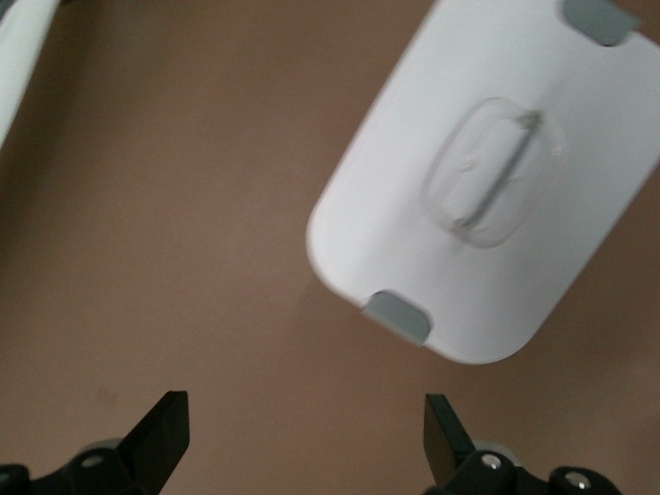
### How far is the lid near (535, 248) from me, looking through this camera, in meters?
Approx. 0.358 meters.

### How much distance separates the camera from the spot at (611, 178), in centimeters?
Approx. 35.4 centimeters.

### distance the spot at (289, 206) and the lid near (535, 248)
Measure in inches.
Approx. 11.2 inches.

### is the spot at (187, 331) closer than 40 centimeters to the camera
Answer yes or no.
No.

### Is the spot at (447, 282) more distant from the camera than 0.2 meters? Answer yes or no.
Yes.

